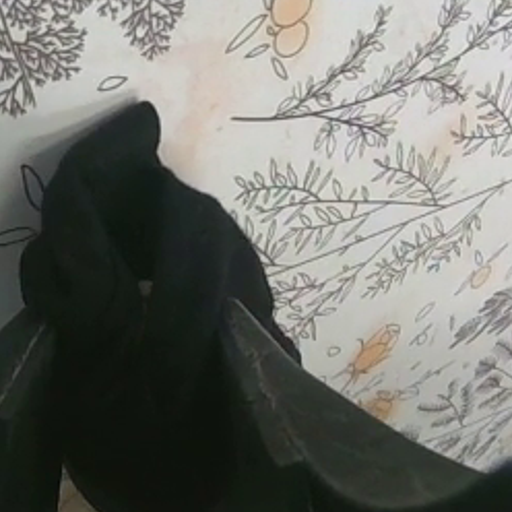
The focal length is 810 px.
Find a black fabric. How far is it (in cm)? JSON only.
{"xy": [141, 405], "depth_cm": 13.0}
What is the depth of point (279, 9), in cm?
15.7
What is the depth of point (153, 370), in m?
0.130
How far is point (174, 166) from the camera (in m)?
0.164
